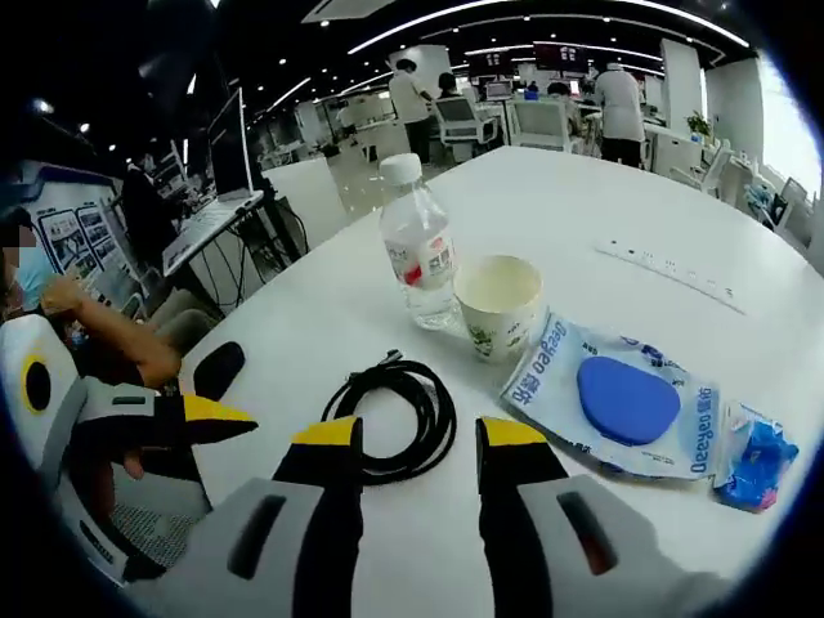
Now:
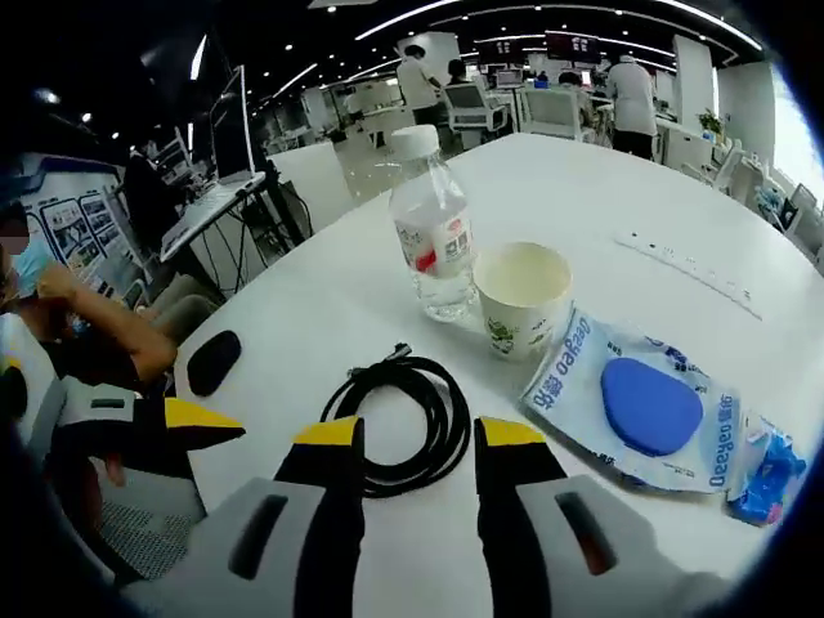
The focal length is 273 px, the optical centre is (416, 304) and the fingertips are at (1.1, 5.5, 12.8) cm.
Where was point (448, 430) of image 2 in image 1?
[435, 425]
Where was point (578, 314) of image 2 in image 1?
[554, 318]
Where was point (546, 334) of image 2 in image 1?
[522, 336]
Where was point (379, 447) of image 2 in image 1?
[374, 442]
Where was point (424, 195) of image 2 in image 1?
[409, 215]
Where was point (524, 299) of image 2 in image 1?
[498, 305]
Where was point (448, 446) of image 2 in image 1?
[435, 439]
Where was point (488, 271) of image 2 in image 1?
[468, 282]
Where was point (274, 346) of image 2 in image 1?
[276, 355]
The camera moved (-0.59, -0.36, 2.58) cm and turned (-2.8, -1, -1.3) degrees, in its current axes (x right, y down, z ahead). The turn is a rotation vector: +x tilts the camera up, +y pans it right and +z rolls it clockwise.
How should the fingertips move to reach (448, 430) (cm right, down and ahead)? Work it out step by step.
Same point in image 1: (435, 425)
Lens distortion: small
Without the rotation = (435, 425) rotated by (2.8, 1, 1.3) degrees = (437, 410)
Disparity in y = 410 − 430 = -20 px
Pixels from centre = 410 − 304 = 106 px
Depth = (focal length × move down − pixels from centre × move ahead) / disparity = (273 × (-0.36) − 106 × 2.58) / (-20) = (-98.28 − 273.48) / (-20) = -371.76 / (-20) = 18.6 cm
Right of the camera ≈ 2.4 cm
Down from the camera ≈ 9.3 cm
From the fingertips = (right, down, depth) − fingertips = (2.4, 9.3, 18.6) − (1.1, 5.5, 12.8) = (1.3, 3.8, 5.8) cm
Would closing now pinch that exact spot? no
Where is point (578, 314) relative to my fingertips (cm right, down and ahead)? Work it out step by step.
Same point in image 1: (554, 318)
Lens distortion: too large to triangulate
Depth by eye ≈ 20.0 cm
Right of the camera ≈ 13.6 cm
Down from the camera ≈ 0.9 cm
From the fingertips = (right, down, depth) − fingertips = (13.6, 0.9, 20.0) − (1.1, 5.5, 12.8) = (12.5, -4.6, 7.2) cm
Would closing now pinch that exact spot? no
